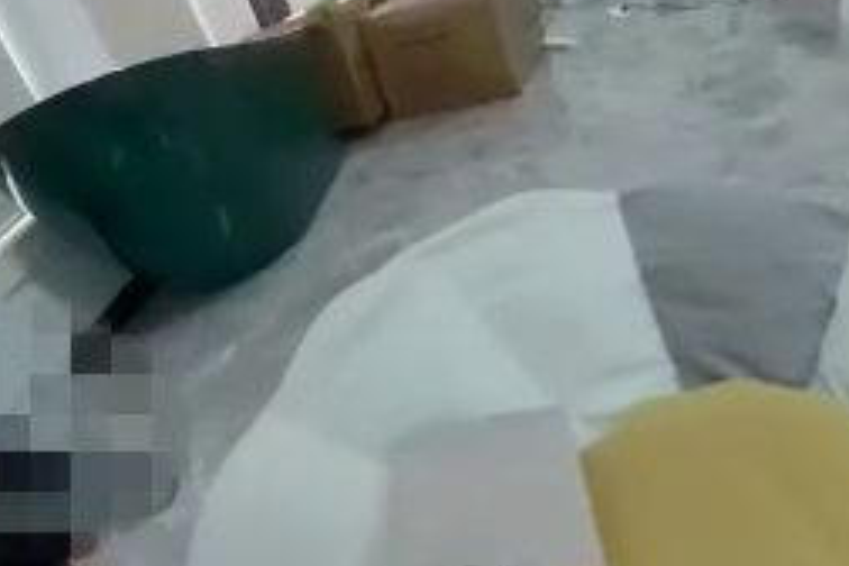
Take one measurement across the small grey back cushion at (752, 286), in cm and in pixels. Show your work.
Real span ≈ 21.6 cm
Edges: (641, 286), (840, 286)
Apparent span = 840 − 641 = 199 px
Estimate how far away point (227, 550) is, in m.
0.438
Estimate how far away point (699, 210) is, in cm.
56.5
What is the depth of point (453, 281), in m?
0.631
